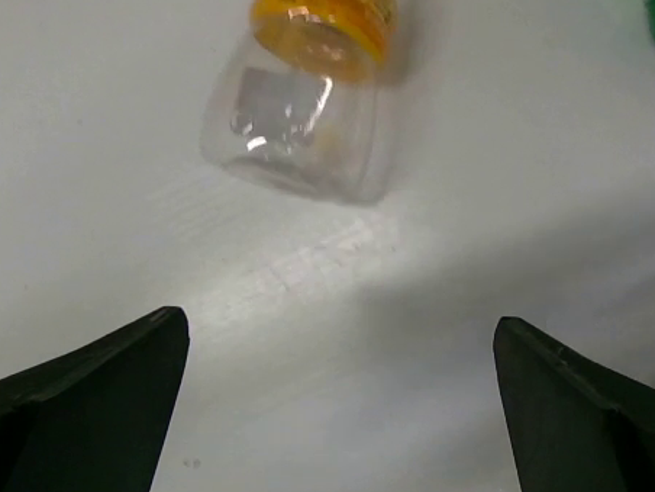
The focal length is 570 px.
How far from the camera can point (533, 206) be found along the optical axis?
0.240 m

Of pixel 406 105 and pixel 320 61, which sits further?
pixel 406 105

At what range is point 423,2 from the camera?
25.3 cm

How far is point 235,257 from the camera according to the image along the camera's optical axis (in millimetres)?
274

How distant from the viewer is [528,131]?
241mm

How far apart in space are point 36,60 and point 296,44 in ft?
0.524

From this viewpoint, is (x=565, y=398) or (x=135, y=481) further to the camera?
(x=135, y=481)

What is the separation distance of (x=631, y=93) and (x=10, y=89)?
0.988 feet

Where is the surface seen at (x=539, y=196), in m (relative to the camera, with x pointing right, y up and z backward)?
(0.091, 0.021, -0.239)

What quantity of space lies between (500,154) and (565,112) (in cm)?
3.2

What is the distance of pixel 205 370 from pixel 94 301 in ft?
0.224

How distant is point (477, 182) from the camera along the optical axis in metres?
0.246

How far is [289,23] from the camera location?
0.214 meters

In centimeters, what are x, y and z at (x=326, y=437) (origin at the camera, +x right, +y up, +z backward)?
(0.0, -8.9, -26.2)

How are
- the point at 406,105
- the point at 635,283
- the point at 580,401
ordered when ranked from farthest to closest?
the point at 406,105
the point at 635,283
the point at 580,401

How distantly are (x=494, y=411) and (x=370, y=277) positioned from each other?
0.080m

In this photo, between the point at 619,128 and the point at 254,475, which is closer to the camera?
the point at 619,128

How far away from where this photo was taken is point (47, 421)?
0.087 metres

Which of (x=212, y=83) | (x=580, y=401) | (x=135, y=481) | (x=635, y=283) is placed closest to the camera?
(x=580, y=401)

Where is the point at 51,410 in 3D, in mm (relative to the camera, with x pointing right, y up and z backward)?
(-42, -25, -89)

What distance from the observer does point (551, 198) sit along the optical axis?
0.782 ft

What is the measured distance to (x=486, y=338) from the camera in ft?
0.802

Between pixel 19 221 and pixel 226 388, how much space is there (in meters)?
0.141
